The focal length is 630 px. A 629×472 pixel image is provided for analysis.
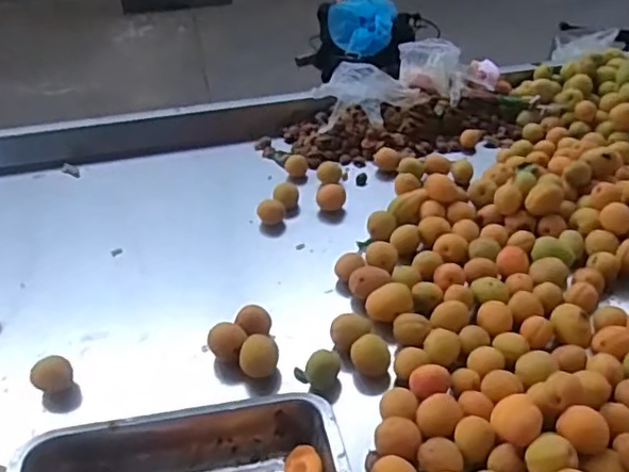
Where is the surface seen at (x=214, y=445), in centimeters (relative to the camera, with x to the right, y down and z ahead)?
(-8.8, 18.8, 57.3)

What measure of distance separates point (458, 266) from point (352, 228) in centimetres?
19.1

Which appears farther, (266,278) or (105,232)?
(105,232)

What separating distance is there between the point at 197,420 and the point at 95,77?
6.831 ft

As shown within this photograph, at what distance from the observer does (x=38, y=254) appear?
0.88 metres

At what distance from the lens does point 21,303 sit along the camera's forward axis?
2.558 feet

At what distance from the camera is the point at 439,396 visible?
57.6 cm

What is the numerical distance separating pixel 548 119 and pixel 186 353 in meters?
0.69

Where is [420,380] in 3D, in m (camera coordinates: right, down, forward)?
(0.103, 0.139, 0.594)

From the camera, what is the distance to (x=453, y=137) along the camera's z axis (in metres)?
1.01

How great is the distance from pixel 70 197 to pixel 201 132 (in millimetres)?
232

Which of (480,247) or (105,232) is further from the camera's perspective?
(105,232)

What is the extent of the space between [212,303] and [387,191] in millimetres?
330

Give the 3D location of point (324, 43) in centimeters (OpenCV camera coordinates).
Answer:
(3.0, -49.3, 162.8)

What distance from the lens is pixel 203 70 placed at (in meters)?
2.41

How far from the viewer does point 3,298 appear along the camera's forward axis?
787 mm

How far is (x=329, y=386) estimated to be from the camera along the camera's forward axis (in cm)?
62.6

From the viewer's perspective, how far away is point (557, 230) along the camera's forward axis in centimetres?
78.2

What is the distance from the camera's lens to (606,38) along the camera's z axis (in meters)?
1.47

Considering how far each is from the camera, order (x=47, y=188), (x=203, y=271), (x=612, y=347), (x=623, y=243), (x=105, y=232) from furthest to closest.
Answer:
(x=47, y=188), (x=105, y=232), (x=203, y=271), (x=623, y=243), (x=612, y=347)

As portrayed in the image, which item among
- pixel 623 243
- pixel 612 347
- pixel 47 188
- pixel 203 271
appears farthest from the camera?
pixel 47 188

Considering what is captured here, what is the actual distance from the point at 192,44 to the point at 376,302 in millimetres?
2191

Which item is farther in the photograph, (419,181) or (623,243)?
(419,181)
